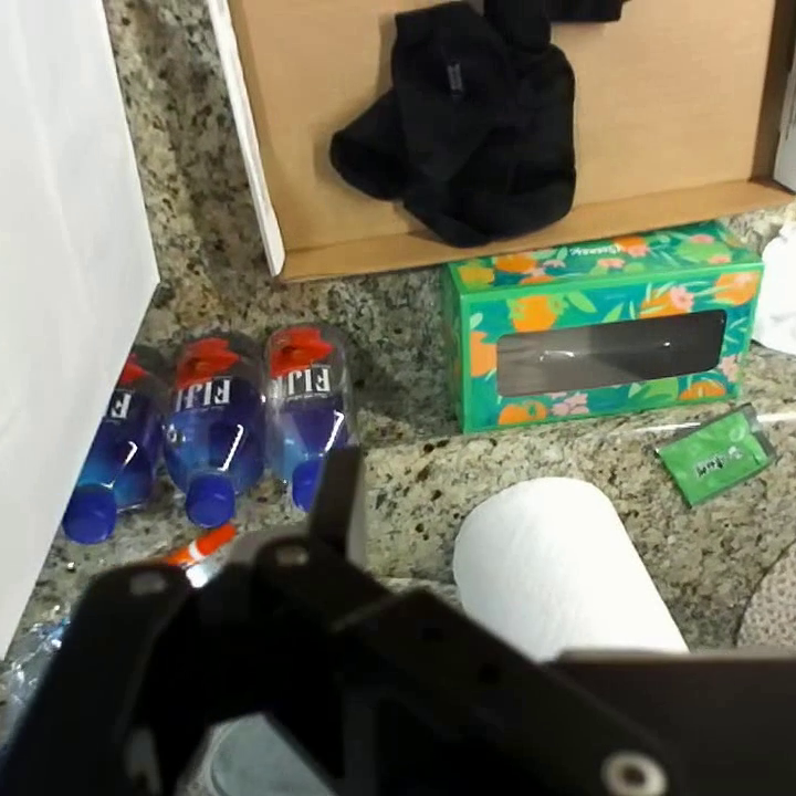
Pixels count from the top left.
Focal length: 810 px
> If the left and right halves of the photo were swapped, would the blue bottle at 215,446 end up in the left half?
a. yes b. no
b.
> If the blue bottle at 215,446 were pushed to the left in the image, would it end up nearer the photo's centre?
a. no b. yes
a.
